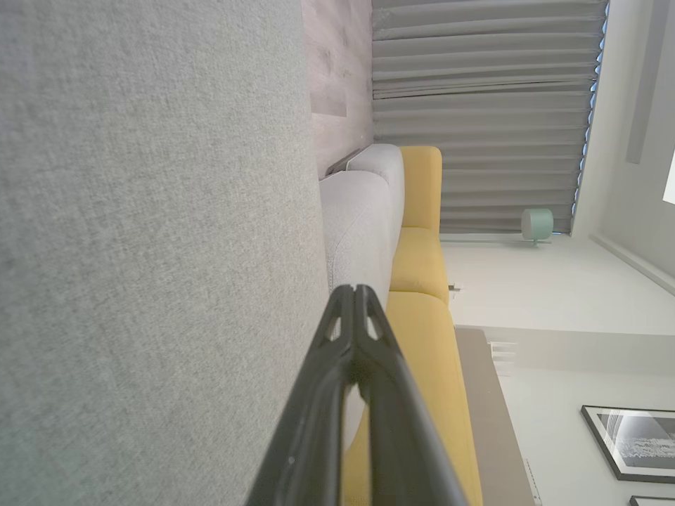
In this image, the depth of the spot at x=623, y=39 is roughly 278.1 cm.
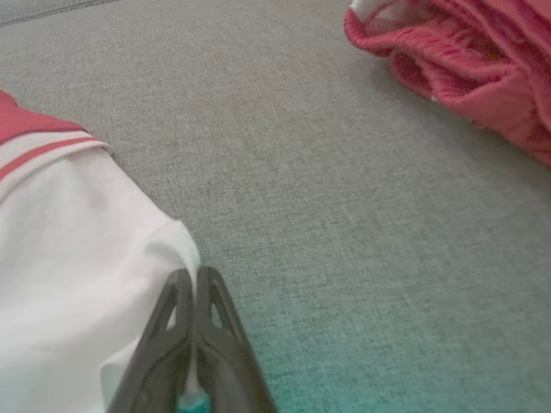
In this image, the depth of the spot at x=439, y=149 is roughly 16.2 cm.
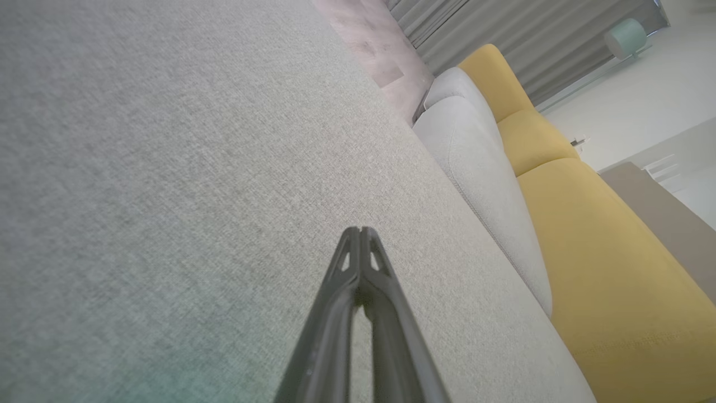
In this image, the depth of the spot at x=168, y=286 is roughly 10.2 cm.
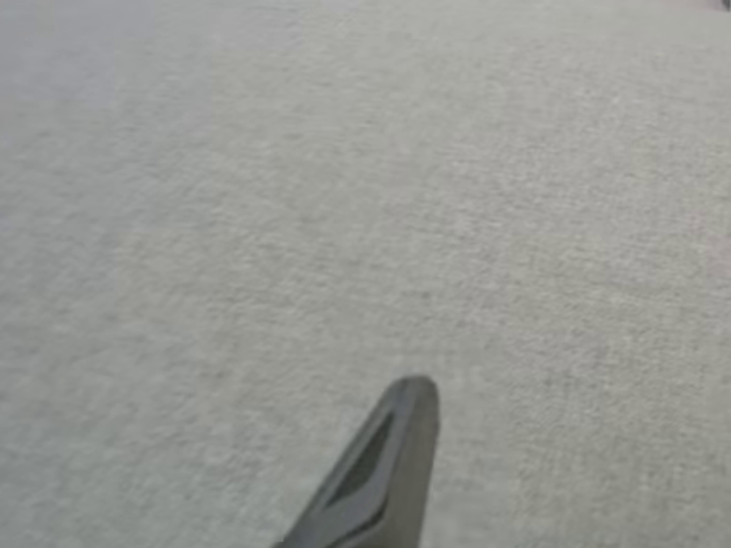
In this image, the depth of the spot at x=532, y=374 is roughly 17.6 cm.
